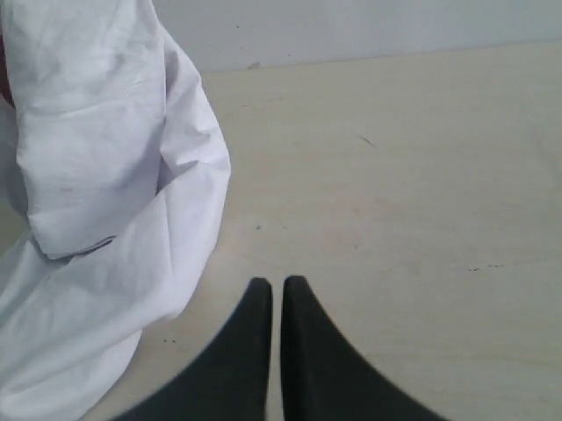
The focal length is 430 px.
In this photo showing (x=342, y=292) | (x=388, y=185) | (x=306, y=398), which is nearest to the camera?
(x=306, y=398)

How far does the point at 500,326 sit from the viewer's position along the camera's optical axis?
27.9 centimetres

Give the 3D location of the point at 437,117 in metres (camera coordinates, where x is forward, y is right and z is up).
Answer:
(0.476, 0.173, 0.083)

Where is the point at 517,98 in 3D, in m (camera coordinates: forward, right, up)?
(0.478, 0.260, 0.103)

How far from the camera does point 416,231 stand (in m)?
0.352

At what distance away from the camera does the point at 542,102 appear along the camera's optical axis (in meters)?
0.466

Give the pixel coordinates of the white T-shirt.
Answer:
(97,132)

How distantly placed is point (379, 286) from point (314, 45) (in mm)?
411

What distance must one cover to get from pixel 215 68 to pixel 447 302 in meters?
0.505

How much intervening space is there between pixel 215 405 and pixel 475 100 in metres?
0.504

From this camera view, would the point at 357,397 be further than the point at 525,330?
No

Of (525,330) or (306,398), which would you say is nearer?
(306,398)

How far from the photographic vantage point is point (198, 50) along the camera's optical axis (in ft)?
2.143

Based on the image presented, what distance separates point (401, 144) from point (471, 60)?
20.8 centimetres

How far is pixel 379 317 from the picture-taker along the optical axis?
298 mm

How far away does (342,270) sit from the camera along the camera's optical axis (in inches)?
13.17

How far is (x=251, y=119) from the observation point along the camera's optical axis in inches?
21.45

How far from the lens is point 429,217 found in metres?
0.363
